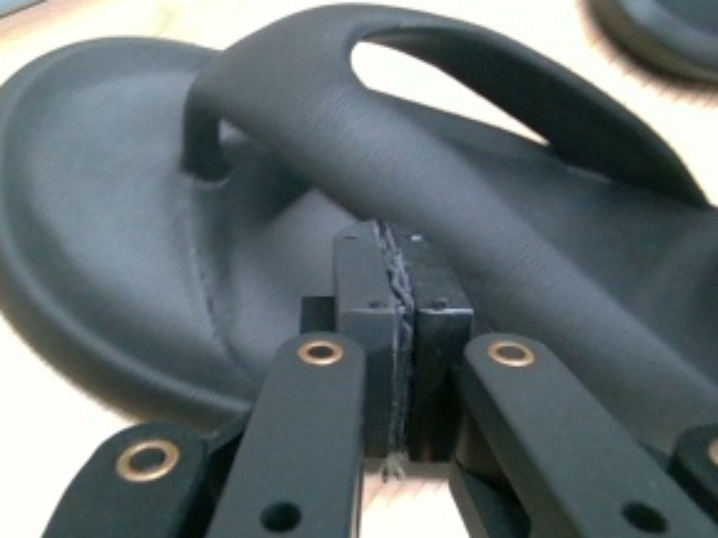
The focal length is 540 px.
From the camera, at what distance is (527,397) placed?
67 mm

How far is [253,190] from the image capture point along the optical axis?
153 millimetres

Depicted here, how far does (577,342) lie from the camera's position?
0.103 m

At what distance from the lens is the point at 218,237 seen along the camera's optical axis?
0.463 feet

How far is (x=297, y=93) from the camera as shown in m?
0.119

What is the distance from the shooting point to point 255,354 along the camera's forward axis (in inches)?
4.81

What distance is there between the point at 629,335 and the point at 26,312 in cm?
13.4

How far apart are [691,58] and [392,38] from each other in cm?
19.4

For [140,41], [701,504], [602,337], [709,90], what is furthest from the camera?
[709,90]

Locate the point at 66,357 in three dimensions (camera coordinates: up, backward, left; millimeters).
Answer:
(-21, -127, 71)

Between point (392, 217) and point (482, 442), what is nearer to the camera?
point (482, 442)

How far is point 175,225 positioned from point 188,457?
0.297 ft

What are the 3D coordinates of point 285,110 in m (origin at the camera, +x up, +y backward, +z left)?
(0.035, -0.119, 0.017)

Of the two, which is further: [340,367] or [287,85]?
[287,85]

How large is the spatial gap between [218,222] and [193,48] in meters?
0.066

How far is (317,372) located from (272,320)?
0.061 metres

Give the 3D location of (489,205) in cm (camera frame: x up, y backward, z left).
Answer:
(1.2, -10.3, -2.4)

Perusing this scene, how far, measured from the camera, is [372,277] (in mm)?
90

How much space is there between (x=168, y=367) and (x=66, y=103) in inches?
3.47

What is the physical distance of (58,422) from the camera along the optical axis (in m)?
0.126

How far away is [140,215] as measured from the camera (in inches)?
5.33

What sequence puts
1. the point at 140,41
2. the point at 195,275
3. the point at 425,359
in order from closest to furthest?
the point at 425,359 → the point at 195,275 → the point at 140,41

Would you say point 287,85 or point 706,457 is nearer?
point 706,457
